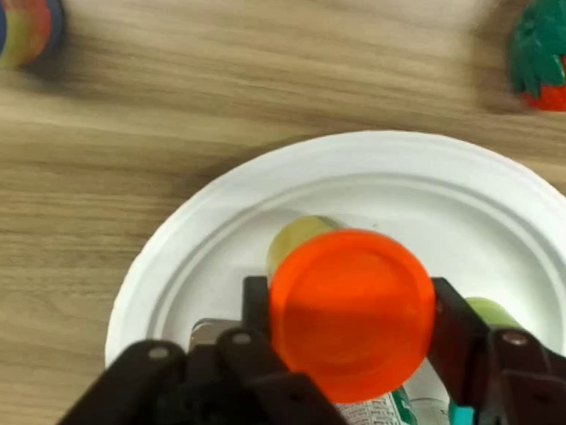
Tell me if pixel 431,6 is nearer to the camera than 47 centimeters.

yes

distance from camera to pixel 89,12?

19.3 centimeters from the camera.

Is it the case that pixel 372,260 lies farther from the camera than pixel 264,397?

yes

Would you say pixel 335,141 sits under 9.3 centimeters away from the camera?

no

Camera distance of pixel 183,29?

Roughly 19.7 centimeters from the viewpoint.

